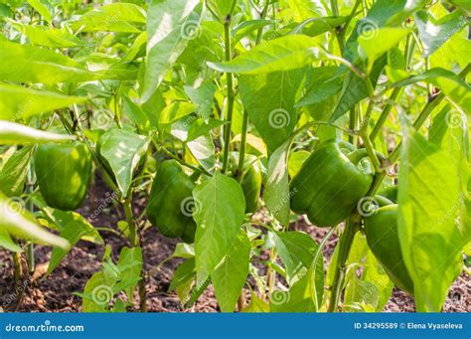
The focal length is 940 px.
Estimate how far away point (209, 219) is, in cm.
100.4
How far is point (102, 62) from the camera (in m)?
1.12
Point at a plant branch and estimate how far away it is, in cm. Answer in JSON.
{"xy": [229, 92], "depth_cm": 108.1}
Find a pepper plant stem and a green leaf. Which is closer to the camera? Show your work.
Pepper plant stem: at (245, 112), depth ≈ 109.2 cm
Green leaf: at (428, 219), depth ≈ 82.8 cm
Depths: 82.8 < 109.2
Closer to the camera: green leaf
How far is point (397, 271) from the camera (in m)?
1.00
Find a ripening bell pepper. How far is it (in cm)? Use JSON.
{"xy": [388, 245], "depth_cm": 100.2}
